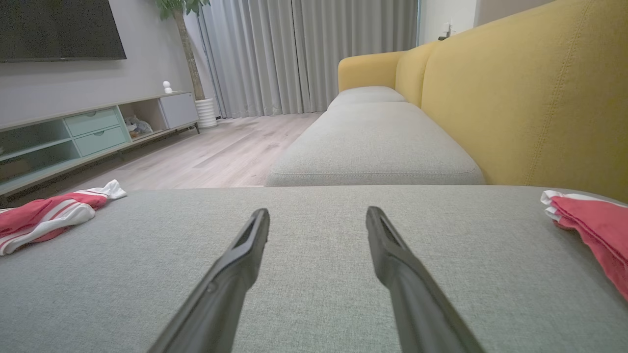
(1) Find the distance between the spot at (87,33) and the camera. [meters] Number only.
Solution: 1.927
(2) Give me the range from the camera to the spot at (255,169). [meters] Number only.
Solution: 1.662
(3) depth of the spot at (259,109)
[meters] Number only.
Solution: 3.810
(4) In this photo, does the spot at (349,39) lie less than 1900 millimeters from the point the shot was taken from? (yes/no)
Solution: No
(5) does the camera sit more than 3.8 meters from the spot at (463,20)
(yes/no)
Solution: No
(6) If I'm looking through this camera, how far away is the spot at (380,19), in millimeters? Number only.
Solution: 3026
